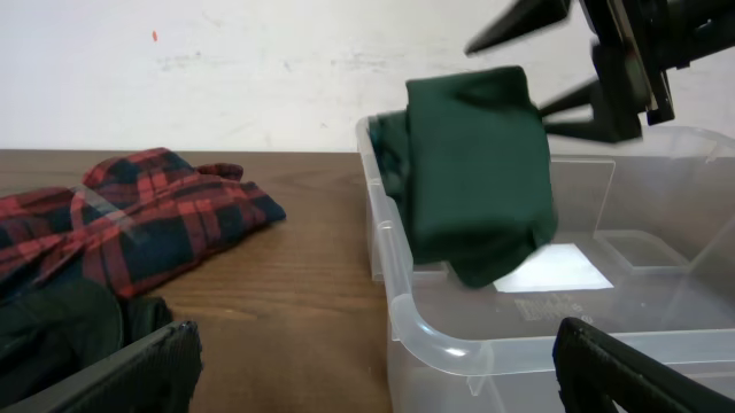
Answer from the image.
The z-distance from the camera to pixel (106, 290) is 26.2 cm.
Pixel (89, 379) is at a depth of 6.6 cm.
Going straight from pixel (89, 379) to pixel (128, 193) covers 36.5 cm.
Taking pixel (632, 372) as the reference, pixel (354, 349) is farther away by 23.3 cm.
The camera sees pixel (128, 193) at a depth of 37.3 cm.
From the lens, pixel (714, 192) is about 36.9 cm away.
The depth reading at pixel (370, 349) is 29.9 cm.
